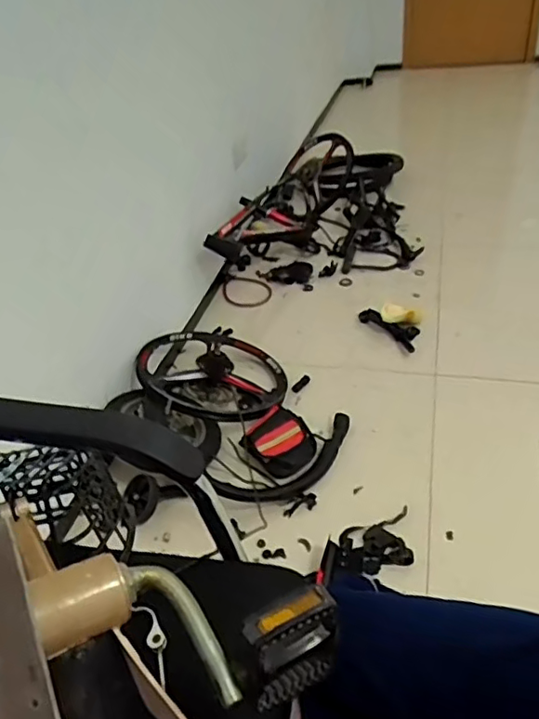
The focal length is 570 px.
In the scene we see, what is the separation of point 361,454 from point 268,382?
1.372 feet

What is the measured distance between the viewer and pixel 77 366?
6.962 feet

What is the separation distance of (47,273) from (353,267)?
103.6 centimetres

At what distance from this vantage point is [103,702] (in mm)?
399

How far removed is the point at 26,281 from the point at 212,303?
0.606 m

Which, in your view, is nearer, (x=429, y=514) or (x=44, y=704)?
(x=44, y=704)

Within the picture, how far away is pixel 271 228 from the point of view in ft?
6.966

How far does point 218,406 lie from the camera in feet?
4.935

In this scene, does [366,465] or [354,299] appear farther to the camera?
[354,299]

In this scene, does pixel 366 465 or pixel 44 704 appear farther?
pixel 366 465

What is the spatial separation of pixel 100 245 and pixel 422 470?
119.2 cm

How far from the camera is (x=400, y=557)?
116.8 centimetres

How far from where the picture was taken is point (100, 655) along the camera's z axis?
1.295 feet

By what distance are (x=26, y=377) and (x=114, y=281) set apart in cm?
50.8

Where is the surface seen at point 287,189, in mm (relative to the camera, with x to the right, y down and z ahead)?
(78, -732, 2476)

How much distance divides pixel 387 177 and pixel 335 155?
0.377m

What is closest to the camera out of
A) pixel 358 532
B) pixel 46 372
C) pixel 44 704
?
pixel 44 704

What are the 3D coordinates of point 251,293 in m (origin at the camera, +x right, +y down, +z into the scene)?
(-0.064, -0.235, 2.029)

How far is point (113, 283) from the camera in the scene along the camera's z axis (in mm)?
1963

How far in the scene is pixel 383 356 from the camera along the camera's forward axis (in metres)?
1.660

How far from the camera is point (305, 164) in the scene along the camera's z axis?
7.252ft

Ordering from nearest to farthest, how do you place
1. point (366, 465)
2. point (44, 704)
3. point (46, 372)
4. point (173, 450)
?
point (44, 704) < point (173, 450) < point (366, 465) < point (46, 372)

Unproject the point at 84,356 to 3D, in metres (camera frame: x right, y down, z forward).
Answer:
(-0.680, -0.012, 2.102)
